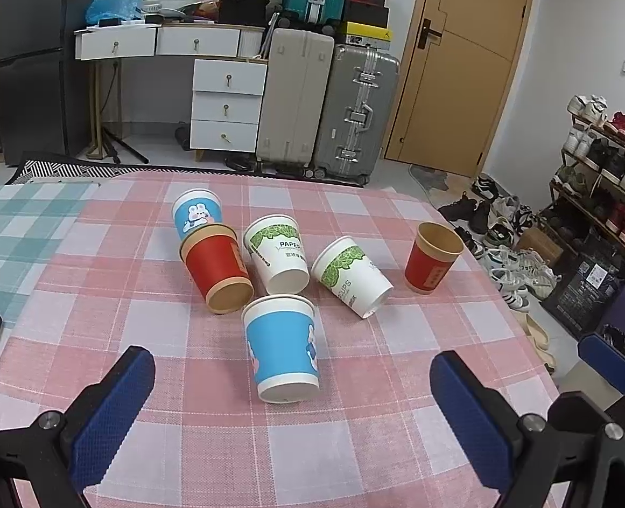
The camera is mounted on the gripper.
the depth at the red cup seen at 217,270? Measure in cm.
36.2 cm
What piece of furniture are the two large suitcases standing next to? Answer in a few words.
A white desk with drawers
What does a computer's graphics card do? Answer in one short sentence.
It processes images and video so they can be shown on a screen.
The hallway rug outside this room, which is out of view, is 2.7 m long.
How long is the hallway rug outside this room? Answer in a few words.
2.7 m long
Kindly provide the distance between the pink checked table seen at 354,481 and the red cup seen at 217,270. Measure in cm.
26.6 cm
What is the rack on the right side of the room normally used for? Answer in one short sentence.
It is used for storing shoes.
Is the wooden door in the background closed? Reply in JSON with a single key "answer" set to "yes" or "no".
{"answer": "yes"}
